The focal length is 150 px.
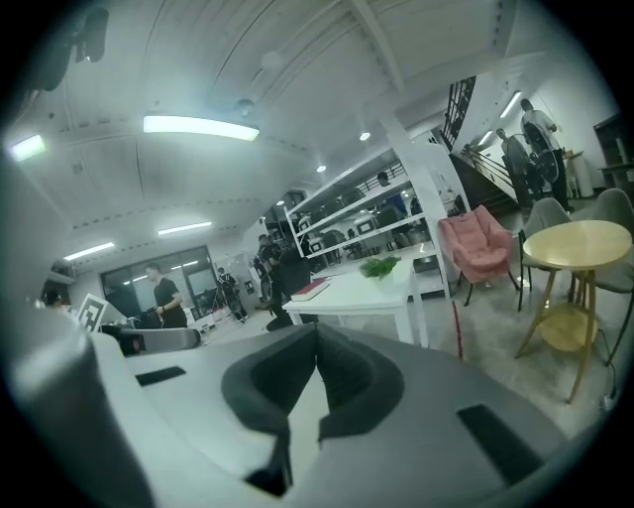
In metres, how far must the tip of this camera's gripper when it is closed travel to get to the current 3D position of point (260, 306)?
4.767

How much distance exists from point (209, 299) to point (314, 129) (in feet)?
16.261

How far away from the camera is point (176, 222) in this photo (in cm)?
273.7

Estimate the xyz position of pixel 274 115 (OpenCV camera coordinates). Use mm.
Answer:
(-512, -1715, 1471)

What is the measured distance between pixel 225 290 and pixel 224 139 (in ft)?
12.181

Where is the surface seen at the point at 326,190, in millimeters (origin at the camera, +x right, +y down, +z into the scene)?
(156, -870, 2033)

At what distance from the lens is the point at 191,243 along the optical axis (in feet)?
12.579

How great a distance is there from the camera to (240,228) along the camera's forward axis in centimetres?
491.3

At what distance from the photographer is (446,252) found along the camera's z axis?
1503mm

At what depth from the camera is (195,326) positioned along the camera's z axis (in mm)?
3144

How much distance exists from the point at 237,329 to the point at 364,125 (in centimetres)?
484.3

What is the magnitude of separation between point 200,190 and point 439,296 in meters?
3.997

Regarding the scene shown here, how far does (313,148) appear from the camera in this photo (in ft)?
7.869

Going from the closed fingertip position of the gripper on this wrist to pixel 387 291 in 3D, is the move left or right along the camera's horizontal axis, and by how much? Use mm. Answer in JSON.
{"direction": "right", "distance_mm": 324}

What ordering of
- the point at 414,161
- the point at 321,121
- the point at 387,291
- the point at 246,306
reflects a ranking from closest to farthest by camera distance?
the point at 387,291 → the point at 414,161 → the point at 321,121 → the point at 246,306

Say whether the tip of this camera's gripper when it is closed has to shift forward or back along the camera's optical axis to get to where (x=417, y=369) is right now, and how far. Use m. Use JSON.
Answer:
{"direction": "back", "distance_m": 0.049}

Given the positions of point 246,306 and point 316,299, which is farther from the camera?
point 246,306

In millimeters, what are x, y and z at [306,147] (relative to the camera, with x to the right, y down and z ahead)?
(-157, -1852, 2353)

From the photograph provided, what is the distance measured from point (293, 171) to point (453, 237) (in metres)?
2.983

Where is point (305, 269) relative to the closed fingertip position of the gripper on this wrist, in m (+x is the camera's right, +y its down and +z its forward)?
(-0.099, 0.143, 1.492)

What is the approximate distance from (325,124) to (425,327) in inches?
111.08

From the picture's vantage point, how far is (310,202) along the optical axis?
2342 mm

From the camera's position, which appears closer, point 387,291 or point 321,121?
point 387,291

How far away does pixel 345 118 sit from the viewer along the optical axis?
1.881m

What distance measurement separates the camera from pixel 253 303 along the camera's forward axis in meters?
4.199

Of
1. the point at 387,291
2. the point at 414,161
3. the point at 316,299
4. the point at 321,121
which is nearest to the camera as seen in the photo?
the point at 387,291
